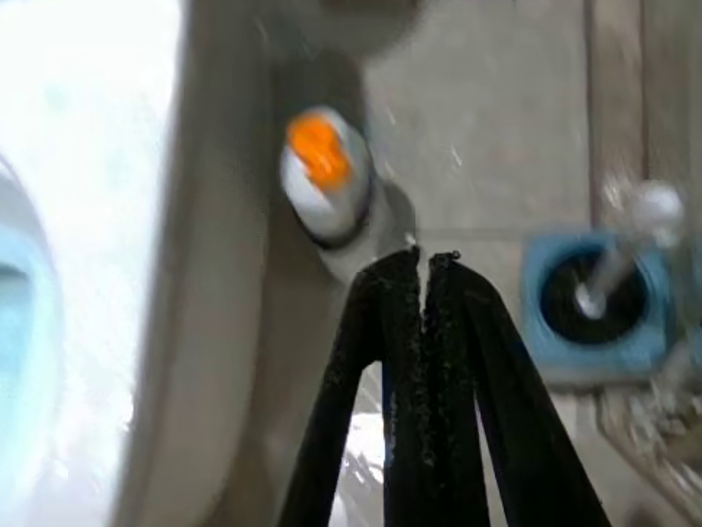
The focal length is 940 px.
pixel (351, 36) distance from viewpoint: 96.8 centimeters
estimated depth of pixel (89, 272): 50.0 centimeters
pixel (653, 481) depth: 80.3 centimeters
